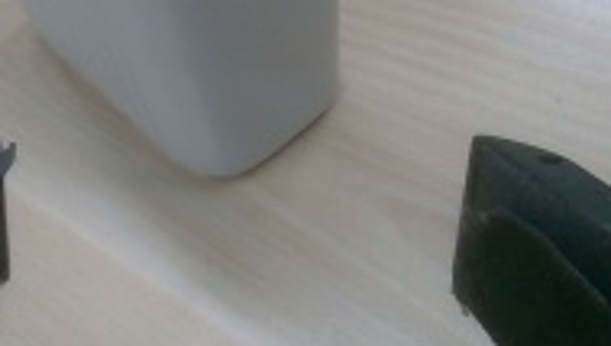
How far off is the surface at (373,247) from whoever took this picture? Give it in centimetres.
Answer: 23.0
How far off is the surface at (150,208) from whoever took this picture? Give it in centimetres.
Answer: 24.1
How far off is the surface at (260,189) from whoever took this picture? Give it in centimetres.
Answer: 24.4
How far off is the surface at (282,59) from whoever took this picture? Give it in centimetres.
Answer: 21.8
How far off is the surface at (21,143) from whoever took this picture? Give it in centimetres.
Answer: 26.2
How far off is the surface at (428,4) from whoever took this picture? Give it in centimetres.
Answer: 28.9
